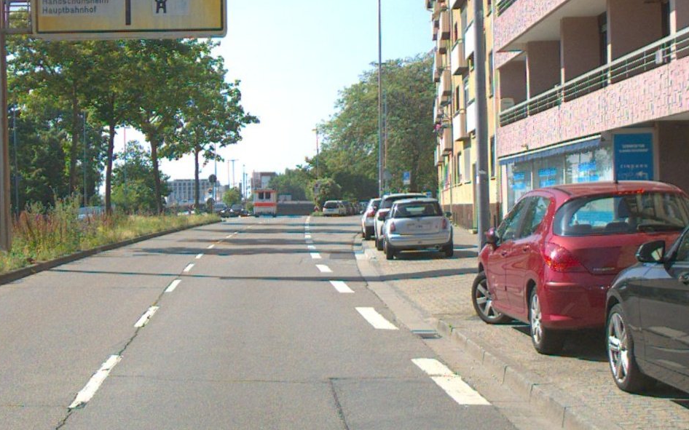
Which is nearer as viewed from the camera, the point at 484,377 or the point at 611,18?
the point at 484,377

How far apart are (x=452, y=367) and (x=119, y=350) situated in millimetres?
3590

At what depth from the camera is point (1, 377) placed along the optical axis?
10.2 meters

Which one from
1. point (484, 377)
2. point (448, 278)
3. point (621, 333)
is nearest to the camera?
point (621, 333)

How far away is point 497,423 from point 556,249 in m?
2.66

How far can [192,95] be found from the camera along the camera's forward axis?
62.9 metres

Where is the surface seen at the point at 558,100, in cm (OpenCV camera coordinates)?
(619, -318, 3498)

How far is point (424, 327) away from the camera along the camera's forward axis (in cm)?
1497

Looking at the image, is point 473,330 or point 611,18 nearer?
point 473,330

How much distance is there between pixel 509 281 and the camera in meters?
12.4

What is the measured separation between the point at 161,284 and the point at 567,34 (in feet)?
44.8

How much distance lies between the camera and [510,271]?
12413 mm

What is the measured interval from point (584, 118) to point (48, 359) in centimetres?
1925

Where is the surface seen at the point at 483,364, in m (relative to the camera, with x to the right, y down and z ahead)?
(1.34, 1.37, 11.53)

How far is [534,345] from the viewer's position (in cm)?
1177

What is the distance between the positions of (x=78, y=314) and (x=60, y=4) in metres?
12.3

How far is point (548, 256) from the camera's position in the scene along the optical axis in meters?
10.9

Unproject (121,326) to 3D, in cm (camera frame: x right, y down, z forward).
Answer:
(-282, 135, 1476)

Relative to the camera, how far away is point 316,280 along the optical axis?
937 inches

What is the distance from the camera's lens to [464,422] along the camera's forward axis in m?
8.38

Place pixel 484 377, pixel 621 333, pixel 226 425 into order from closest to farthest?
pixel 226 425 < pixel 621 333 < pixel 484 377

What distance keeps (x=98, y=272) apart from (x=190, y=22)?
19.4ft

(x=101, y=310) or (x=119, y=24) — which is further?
(x=119, y=24)
